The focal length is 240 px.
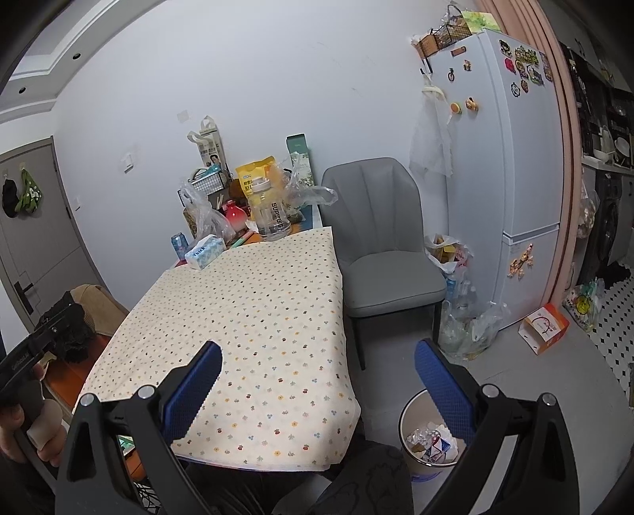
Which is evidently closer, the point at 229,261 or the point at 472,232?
the point at 229,261

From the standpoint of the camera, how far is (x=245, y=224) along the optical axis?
40.31 inches

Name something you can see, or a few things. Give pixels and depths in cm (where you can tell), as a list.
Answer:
- cardboard box (545, 327)
- grey chair (380, 246): 119.7 cm
- round white trash bin (408, 416): 55.2 cm
- white fridge (511, 166): 62.2 cm

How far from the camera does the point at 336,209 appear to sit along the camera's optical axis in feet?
3.647

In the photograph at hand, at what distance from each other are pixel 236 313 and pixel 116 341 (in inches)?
16.91

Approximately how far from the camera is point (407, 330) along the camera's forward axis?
4.173 ft

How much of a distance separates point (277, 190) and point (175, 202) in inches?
32.26

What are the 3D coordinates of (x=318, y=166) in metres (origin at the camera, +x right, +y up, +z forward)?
(0.007, 0.534, 1.161)

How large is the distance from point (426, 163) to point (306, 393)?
1240 millimetres

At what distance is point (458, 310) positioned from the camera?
3.494 feet

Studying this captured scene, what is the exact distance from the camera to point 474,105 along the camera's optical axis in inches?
25.51

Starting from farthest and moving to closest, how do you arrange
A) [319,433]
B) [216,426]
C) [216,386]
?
[216,386]
[216,426]
[319,433]

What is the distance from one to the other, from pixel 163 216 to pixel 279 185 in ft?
3.024

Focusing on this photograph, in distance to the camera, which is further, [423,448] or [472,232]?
[472,232]

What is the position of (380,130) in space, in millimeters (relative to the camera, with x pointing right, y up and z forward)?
(321, 721, 1060)

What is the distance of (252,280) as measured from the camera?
0.632 meters

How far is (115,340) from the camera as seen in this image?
1.699ft

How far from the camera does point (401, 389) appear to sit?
98.2cm
